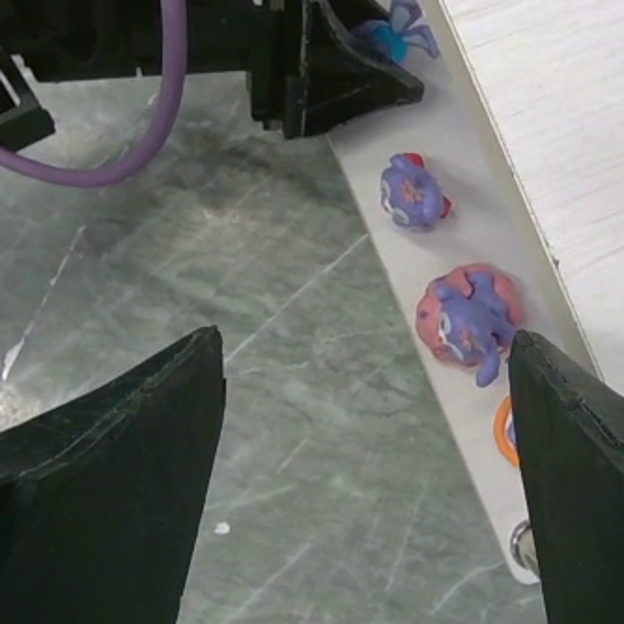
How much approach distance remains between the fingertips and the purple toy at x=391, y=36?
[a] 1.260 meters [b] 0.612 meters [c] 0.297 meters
[c]
